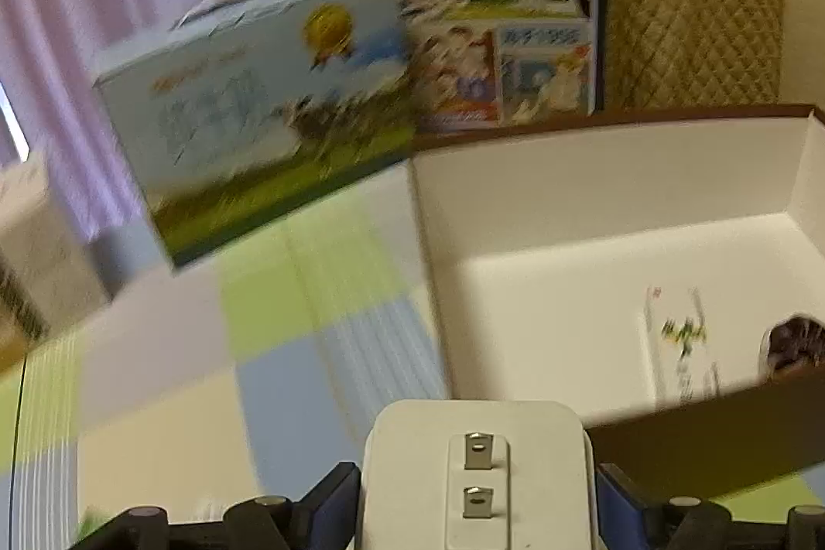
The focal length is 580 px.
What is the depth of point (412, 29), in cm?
52.3
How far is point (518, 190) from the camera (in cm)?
42.0
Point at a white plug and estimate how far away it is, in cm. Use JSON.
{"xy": [478, 507], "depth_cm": 12.9}
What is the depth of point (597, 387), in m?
0.376
